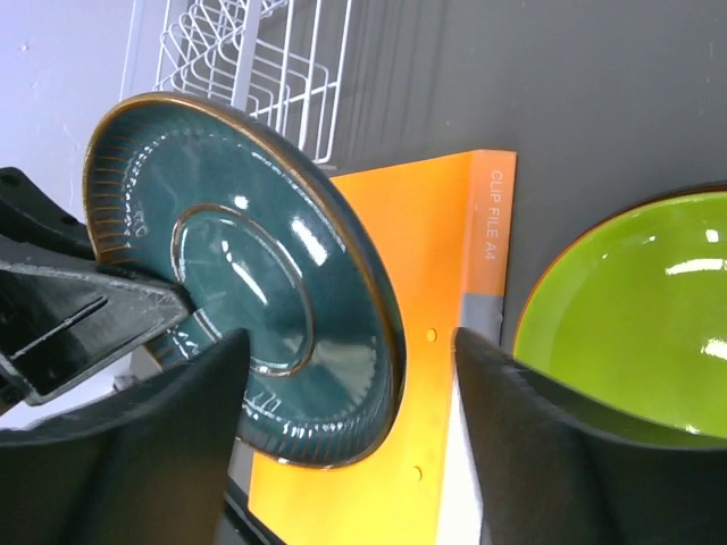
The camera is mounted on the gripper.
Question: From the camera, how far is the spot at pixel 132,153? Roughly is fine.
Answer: Roughly 15 centimeters

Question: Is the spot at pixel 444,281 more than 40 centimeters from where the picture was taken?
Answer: No

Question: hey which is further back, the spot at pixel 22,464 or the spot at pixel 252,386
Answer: The spot at pixel 252,386

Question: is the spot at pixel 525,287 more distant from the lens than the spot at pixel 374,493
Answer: No

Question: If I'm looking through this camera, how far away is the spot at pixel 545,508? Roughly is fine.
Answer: Roughly 7 centimeters

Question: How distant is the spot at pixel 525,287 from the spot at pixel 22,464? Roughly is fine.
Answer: Roughly 24 centimeters

